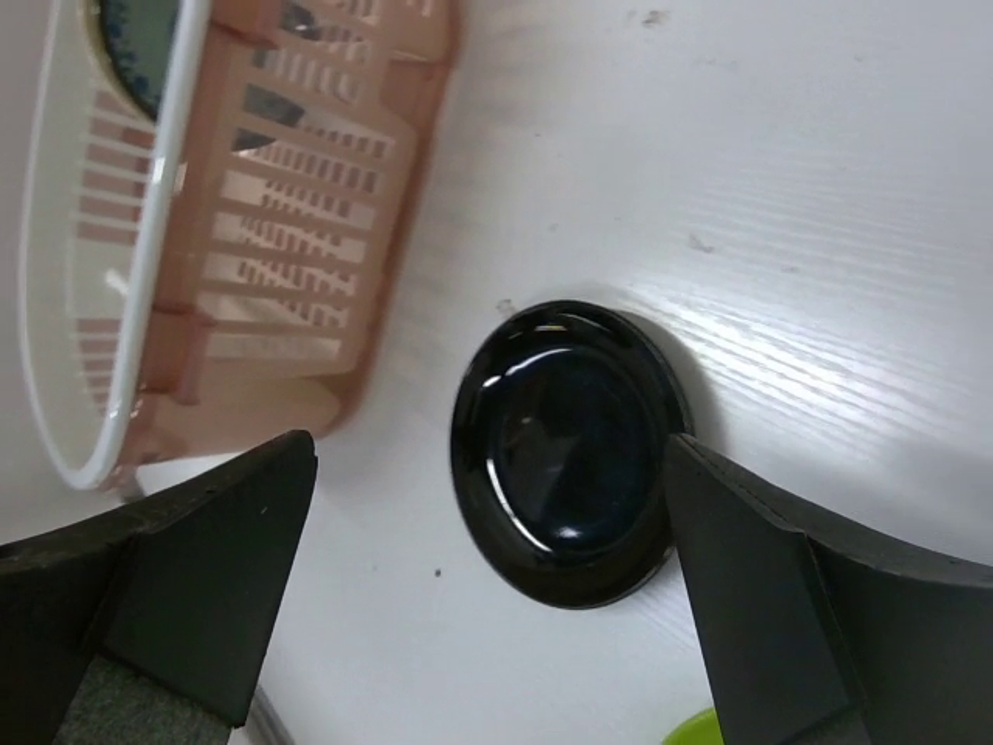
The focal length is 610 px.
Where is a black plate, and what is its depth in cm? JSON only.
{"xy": [570, 404], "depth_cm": 30.7}
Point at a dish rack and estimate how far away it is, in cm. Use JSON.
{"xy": [205, 278], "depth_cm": 31.1}
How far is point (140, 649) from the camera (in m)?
0.080
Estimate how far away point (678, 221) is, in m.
0.281
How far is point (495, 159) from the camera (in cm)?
36.4
